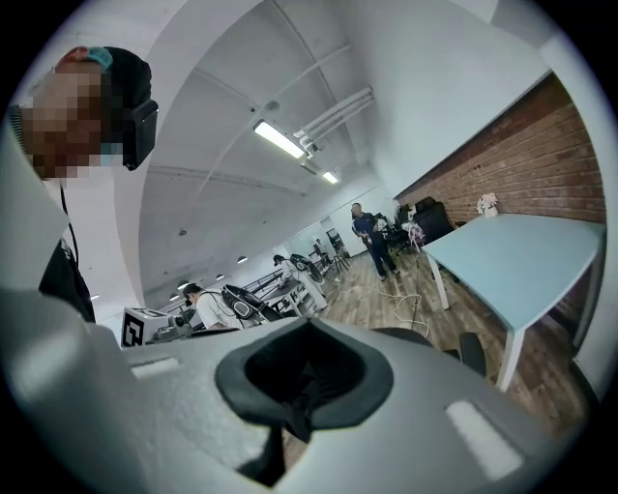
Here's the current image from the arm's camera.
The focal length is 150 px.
Does pixel <340, 200> sit beyond the 10 feet mark from the camera? Answer yes or no.
Yes.
Does pixel <315, 288> sit beyond the 14 feet mark from the camera? Answer yes or no.
No.
Does pixel <343, 192> sit beyond the 44 feet mark from the camera? Answer yes or no.
No.
Does pixel <299, 241> sit beyond the 10 feet mark from the camera? Answer yes or no.
Yes.
Does pixel <388, 178> sit beyond the 7.6 feet mark from the camera? Answer yes or no.
Yes.
